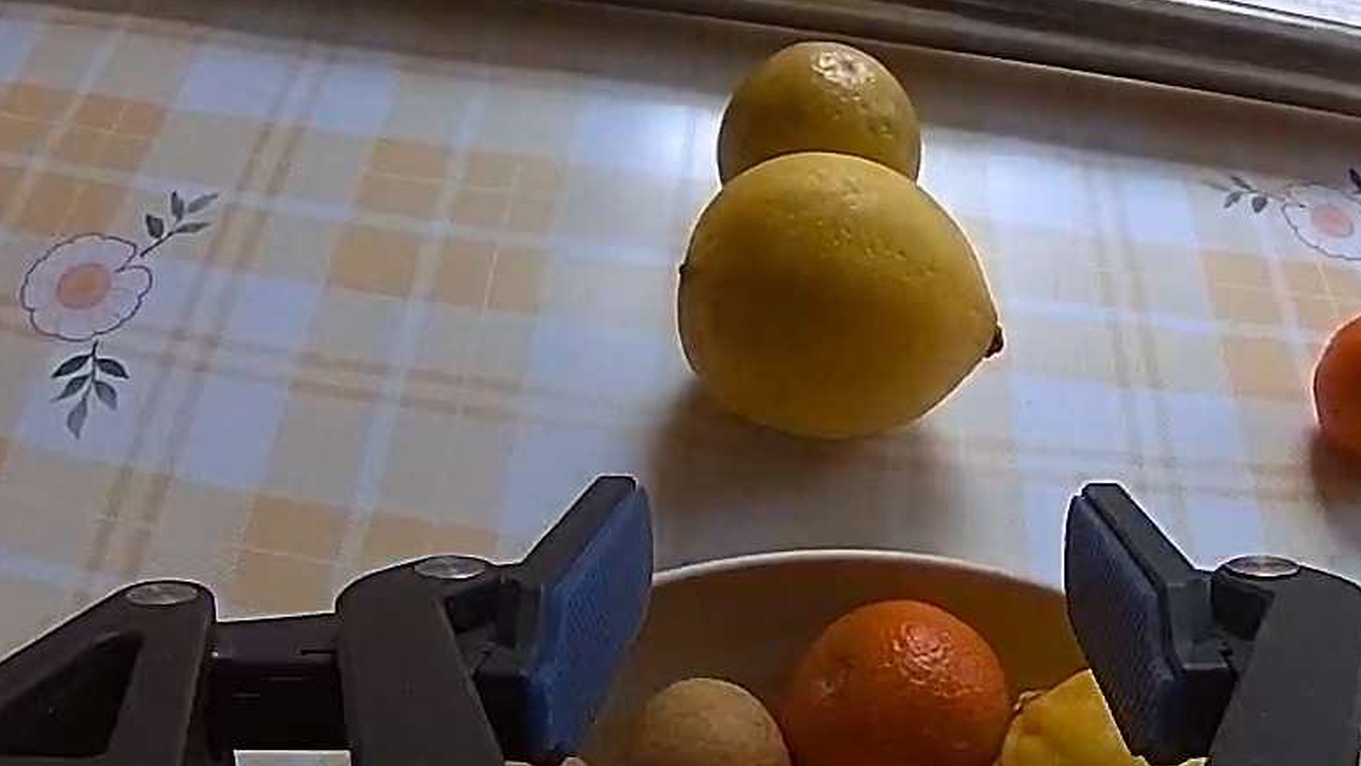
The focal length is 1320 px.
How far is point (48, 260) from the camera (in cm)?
25.9
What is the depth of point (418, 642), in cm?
8.9
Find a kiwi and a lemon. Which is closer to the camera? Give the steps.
Kiwi: pixel (706, 758), depth ≈ 18.9 cm
Lemon: pixel (835, 306), depth ≈ 24.1 cm
Comparison: 18.9 < 24.1
Closer to the camera: kiwi
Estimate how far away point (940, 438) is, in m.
0.28
